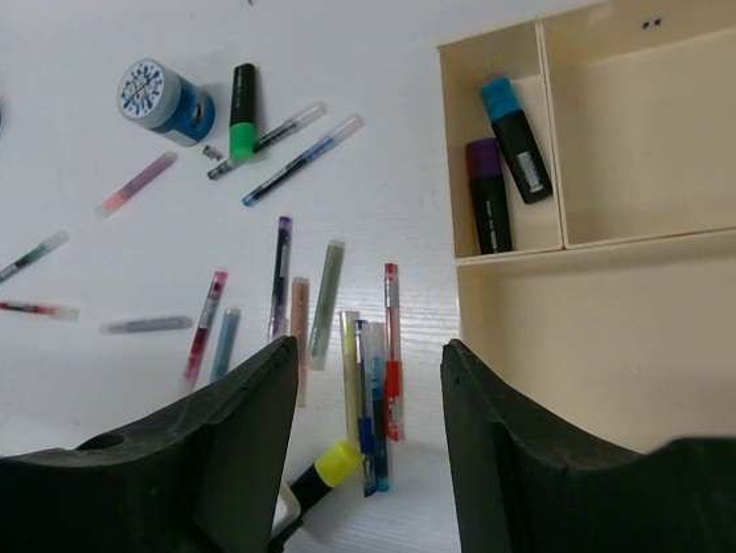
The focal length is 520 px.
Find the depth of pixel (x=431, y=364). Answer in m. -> approximately 0.430 m
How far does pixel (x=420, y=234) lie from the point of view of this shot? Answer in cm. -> approximately 44.9 cm
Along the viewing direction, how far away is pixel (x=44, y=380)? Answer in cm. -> approximately 61.7 cm
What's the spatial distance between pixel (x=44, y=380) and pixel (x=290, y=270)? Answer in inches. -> approximately 13.9 in
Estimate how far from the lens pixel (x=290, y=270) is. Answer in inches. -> approximately 19.6 in
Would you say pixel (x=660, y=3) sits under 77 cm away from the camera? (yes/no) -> yes
